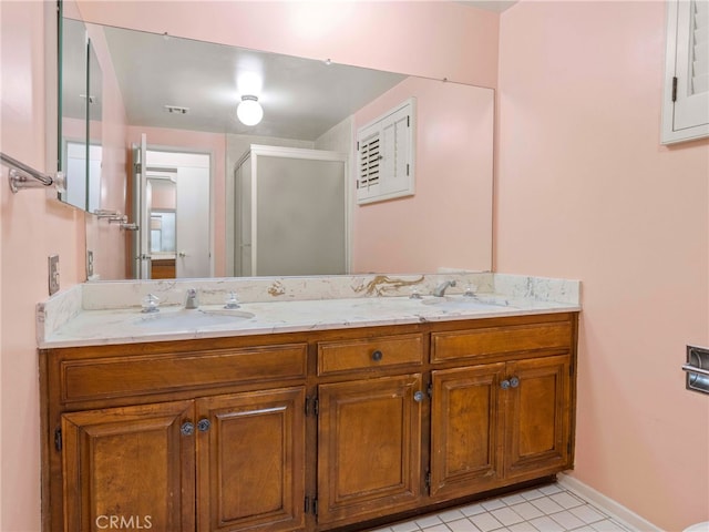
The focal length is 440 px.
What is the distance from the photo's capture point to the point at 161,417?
1.31 m

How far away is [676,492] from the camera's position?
1558 mm

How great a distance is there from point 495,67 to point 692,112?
3.71 ft

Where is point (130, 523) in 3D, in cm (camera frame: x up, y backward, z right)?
(-76, -130, -66)

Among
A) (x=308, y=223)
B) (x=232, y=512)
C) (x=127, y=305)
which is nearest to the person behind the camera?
(x=232, y=512)

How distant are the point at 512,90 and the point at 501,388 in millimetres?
1518

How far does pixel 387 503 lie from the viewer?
5.30 ft

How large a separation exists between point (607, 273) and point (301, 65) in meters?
1.62

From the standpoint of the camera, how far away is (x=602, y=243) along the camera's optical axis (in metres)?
1.82

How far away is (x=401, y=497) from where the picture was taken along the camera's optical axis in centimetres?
164

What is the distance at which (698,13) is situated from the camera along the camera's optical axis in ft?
4.86

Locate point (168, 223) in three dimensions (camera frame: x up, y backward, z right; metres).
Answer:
(0.18, -1.88, -0.79)

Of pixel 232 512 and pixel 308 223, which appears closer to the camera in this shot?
pixel 232 512

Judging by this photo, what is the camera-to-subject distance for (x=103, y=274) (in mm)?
1764

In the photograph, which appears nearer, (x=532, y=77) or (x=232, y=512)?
(x=232, y=512)

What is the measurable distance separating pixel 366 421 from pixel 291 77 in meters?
1.54

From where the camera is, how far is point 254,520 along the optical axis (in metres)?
1.43

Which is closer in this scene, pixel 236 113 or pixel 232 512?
pixel 232 512

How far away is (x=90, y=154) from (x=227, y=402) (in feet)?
3.23

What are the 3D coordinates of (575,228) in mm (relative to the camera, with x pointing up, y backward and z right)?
(164, -1934, 974)

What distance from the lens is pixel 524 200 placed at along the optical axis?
2.22 metres

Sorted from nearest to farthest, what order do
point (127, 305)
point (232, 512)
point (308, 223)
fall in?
point (232, 512) < point (127, 305) < point (308, 223)

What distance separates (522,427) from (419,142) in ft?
4.77
